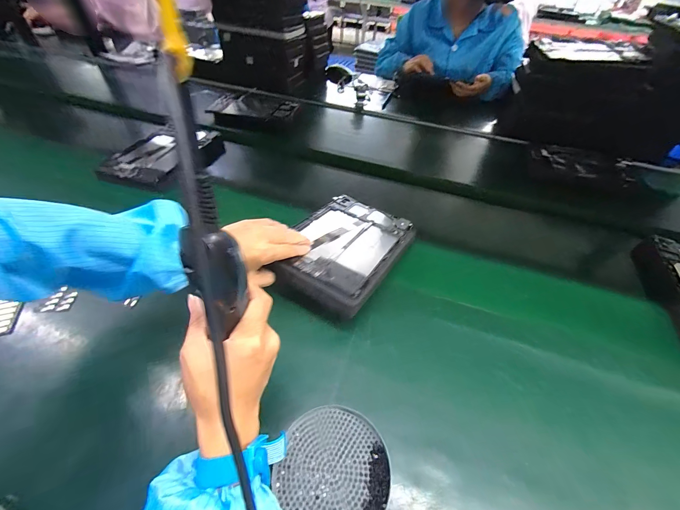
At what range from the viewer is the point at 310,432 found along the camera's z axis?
31.0 cm

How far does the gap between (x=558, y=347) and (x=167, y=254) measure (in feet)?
1.66

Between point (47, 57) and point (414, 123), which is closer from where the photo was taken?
point (414, 123)

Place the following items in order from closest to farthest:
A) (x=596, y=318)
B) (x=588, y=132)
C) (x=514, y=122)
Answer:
(x=596, y=318) < (x=588, y=132) < (x=514, y=122)

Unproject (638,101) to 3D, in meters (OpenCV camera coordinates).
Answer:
(0.730, -0.376, 0.708)

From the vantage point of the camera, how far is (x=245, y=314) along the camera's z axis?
23.3 cm

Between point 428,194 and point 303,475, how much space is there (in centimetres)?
56.6

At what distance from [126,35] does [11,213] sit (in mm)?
1792

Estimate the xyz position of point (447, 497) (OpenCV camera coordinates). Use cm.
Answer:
(10.5, 23.7, 28.4)

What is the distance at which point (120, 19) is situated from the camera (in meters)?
1.37

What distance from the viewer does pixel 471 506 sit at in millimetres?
278

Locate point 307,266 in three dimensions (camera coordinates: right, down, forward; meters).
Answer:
(-0.043, 0.015, 0.380)

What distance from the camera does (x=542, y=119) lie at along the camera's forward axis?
831 millimetres

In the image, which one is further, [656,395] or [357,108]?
[357,108]

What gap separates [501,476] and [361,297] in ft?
0.76

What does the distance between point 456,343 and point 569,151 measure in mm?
663

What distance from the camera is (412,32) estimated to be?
3.710ft

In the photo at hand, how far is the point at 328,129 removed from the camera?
836 mm

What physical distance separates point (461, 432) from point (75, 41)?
2.06 metres

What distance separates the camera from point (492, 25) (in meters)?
1.03

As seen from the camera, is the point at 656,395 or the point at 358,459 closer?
the point at 358,459

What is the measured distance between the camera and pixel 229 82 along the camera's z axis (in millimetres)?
1049

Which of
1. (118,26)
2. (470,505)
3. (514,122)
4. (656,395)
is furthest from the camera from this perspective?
(118,26)
